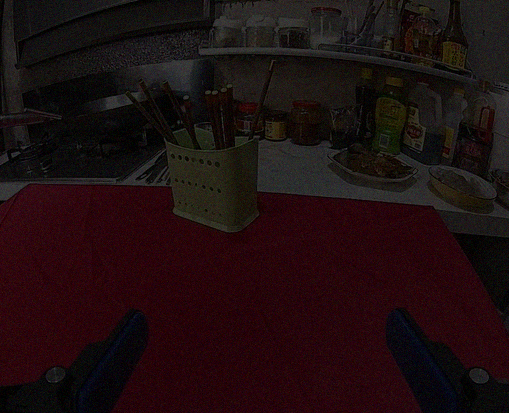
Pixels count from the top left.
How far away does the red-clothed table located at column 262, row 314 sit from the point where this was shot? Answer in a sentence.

From the lens, the red-clothed table located at column 262, row 314 is about 31.7 cm away.

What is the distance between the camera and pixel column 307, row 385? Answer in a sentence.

The camera is separated from pixel column 307, row 385 by 23.6 cm.

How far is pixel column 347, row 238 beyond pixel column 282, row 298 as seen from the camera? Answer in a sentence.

Seen from the camera, pixel column 347, row 238 lies further off than pixel column 282, row 298 by about 10.5 cm.

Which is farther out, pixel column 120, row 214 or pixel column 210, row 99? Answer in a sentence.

As for pixel column 120, row 214 and pixel column 210, row 99, the farther away is pixel column 120, row 214.

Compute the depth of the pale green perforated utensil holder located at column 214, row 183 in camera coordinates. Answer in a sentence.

Judging by eye, the pale green perforated utensil holder located at column 214, row 183 is 43.6 cm from the camera.

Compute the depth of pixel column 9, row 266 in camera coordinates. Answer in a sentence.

Pixel column 9, row 266 has a depth from the camera of 36.6 cm.

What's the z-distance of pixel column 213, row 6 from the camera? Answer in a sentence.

The z-distance from the camera to pixel column 213, row 6 is 77.7 cm.

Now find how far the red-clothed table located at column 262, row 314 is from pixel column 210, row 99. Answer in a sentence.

The estimated distance from the red-clothed table located at column 262, row 314 to pixel column 210, row 99 is 24.7 cm.

